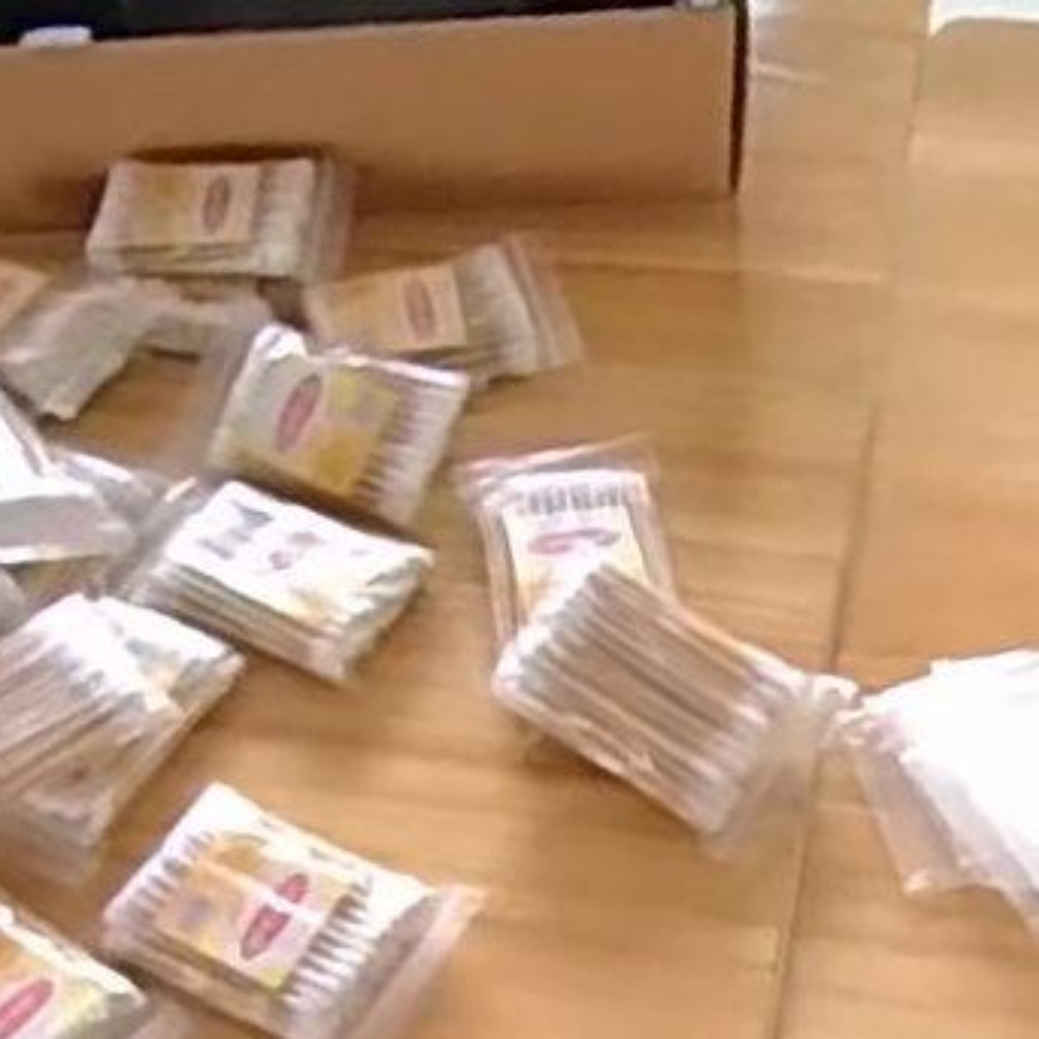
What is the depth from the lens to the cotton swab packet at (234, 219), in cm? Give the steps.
Opposite edges: (92, 219), (349, 219)
Physical span across the view ≈ 9.1 cm
Span in pixels = 349 − 92 = 257 px
Focal length ≈ 2020 px
Distance = focal length × physical span / span in pixels = 2020 × 9.1 / 257 = 71.5 cm
